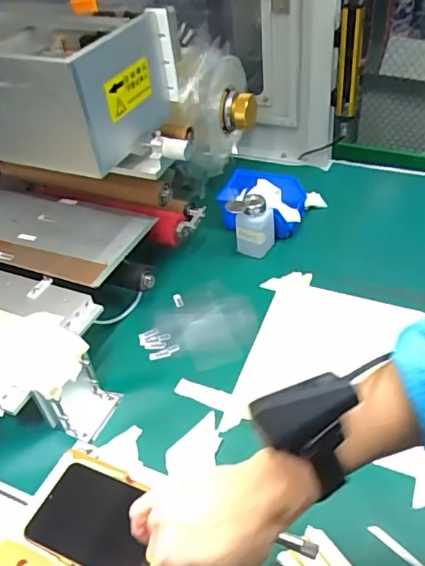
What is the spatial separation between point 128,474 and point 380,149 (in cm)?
106.5

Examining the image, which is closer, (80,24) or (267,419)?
(267,419)

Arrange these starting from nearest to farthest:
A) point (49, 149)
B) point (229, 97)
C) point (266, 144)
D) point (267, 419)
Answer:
1. point (267, 419)
2. point (49, 149)
3. point (229, 97)
4. point (266, 144)

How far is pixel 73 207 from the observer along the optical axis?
78.4 centimetres

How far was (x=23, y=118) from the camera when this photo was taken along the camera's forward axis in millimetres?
614

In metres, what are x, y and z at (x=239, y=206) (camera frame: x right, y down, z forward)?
(0.043, -0.121, 0.817)

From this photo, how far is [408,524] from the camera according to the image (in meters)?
0.53

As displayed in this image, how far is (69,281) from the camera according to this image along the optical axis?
0.67 metres

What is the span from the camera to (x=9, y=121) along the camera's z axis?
621 millimetres

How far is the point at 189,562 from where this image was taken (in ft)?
1.00

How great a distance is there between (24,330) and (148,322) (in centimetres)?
19.2

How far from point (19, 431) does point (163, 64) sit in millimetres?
498

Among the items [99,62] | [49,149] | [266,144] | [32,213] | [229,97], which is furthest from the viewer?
[266,144]

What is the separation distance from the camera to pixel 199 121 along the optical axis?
0.85m

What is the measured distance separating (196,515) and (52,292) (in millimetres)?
424

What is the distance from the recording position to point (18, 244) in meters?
0.73

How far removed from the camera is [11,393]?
1.882ft

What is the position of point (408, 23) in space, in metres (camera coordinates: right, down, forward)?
(0.446, -0.592, 1.175)

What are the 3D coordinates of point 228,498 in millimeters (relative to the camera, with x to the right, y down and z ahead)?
(11, 143, 336)

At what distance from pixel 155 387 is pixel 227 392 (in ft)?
0.32

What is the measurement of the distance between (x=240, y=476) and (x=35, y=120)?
1.552 feet

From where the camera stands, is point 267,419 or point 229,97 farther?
point 229,97

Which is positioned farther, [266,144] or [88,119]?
[266,144]
